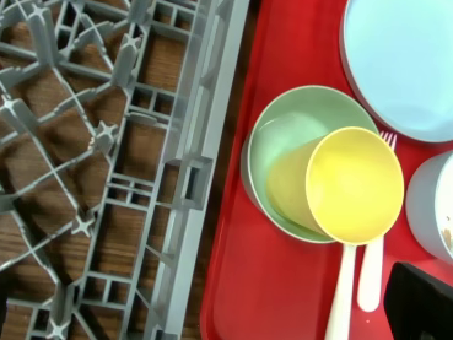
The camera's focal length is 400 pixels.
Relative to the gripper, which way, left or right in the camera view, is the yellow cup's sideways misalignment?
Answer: right
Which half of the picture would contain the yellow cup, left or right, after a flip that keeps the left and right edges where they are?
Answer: right
